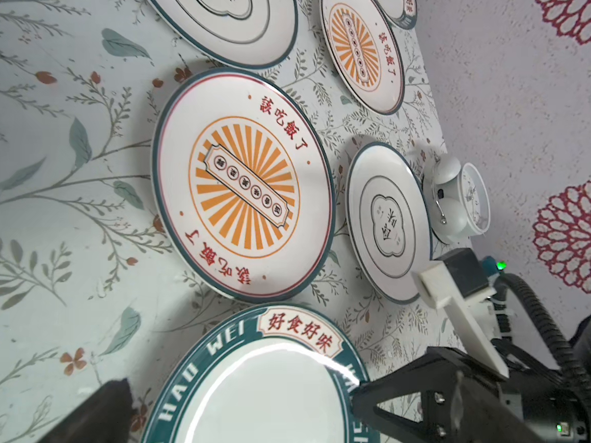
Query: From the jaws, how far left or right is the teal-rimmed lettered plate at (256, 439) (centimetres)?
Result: Left by 2.2 cm.
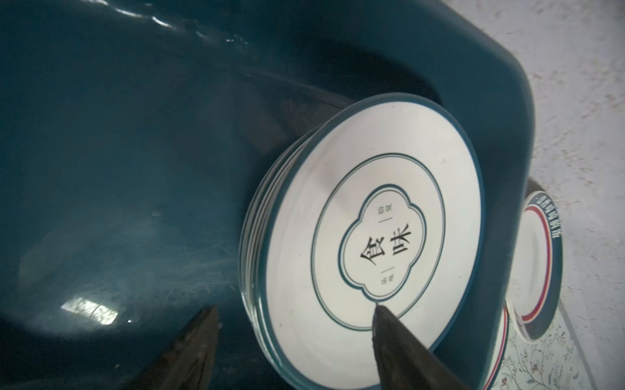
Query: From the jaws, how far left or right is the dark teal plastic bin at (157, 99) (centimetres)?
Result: Left by 7.8 cm.
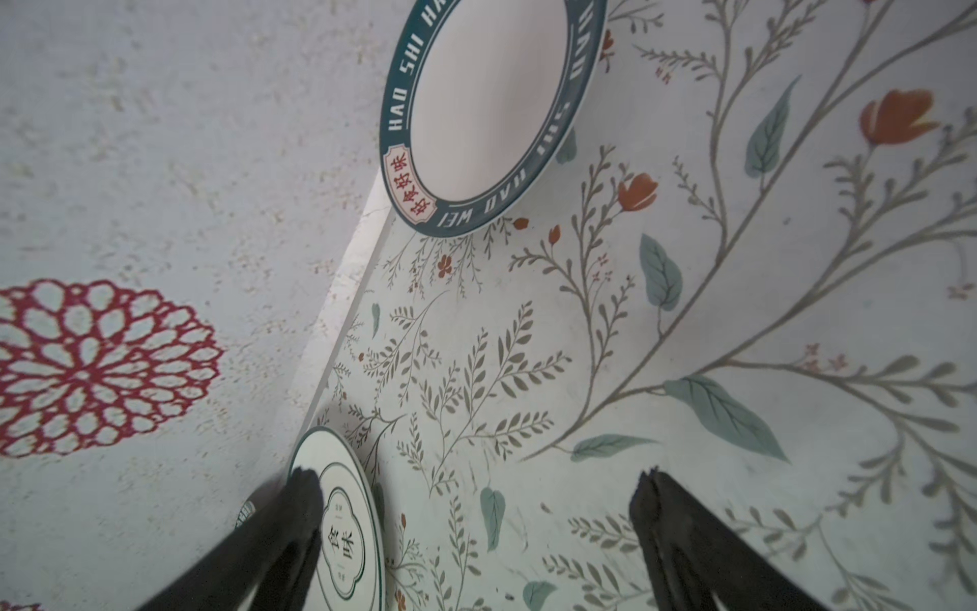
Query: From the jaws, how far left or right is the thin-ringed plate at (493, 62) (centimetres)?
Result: Right by 0.8 cm.
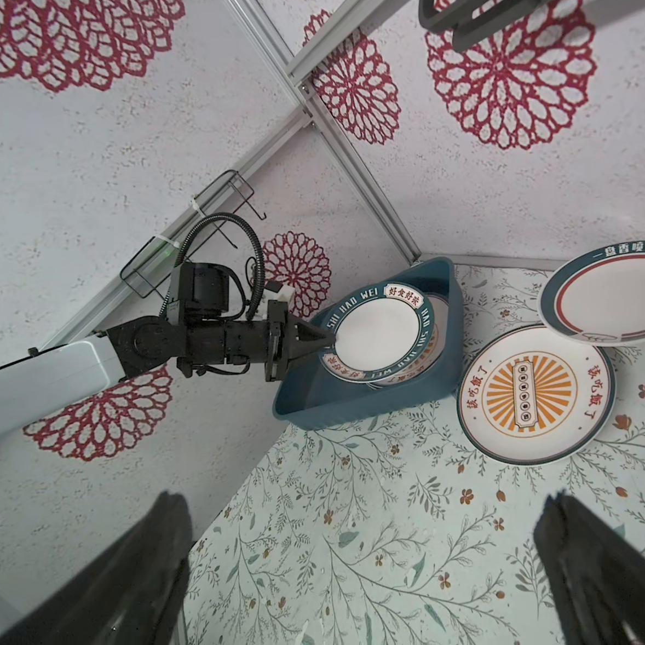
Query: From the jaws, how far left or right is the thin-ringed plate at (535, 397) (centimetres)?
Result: Right by 19.5 cm.
